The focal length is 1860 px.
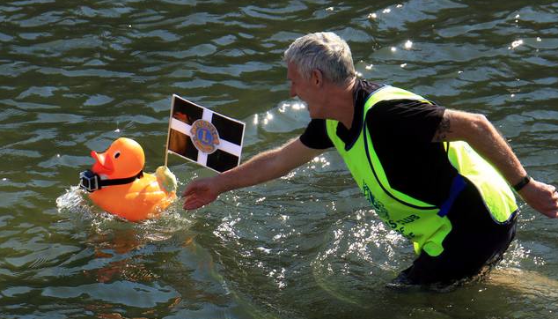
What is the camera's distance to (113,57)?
1887 cm

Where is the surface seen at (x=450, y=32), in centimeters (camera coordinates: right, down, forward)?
(177, -132, 1929)

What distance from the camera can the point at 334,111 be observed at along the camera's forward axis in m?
10.3

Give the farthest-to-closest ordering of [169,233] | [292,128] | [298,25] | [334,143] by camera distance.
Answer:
1. [298,25]
2. [292,128]
3. [169,233]
4. [334,143]

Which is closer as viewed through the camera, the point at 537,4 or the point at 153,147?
the point at 153,147

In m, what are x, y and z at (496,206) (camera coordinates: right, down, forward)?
(1.24, 0.27, 10.60)

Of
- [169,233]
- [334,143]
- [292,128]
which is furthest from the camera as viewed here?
[292,128]

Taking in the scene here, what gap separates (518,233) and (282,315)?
256 cm

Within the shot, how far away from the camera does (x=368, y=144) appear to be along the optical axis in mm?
10165

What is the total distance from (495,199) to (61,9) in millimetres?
10966

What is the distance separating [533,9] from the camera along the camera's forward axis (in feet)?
65.6

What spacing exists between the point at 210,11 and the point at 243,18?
0.48 meters

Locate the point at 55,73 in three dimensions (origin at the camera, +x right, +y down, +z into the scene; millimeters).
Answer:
(-2193, -840, 18247)

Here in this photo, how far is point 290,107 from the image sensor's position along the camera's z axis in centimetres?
1717

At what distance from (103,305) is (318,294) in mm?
1397

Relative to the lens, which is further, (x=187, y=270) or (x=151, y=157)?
(x=151, y=157)

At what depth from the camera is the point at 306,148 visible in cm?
1177

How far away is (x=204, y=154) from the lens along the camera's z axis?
12952mm

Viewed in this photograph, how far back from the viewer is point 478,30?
19.3 metres

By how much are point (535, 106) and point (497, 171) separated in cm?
674

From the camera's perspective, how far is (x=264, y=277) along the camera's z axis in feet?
41.4

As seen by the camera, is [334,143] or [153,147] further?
[153,147]

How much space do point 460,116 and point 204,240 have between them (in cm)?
436
